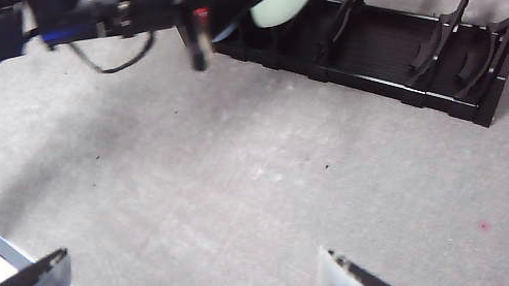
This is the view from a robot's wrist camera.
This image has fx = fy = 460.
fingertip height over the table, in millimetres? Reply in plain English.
I'd estimate 351 mm.
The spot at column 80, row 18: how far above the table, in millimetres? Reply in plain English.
Its height is 248 mm.
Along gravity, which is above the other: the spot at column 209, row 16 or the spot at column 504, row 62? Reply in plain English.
The spot at column 209, row 16 is higher.
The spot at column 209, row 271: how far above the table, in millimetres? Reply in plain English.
Its height is 0 mm.
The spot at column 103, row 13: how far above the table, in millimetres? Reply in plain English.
It's 245 mm up.
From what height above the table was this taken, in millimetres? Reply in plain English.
The camera is at 475 mm.
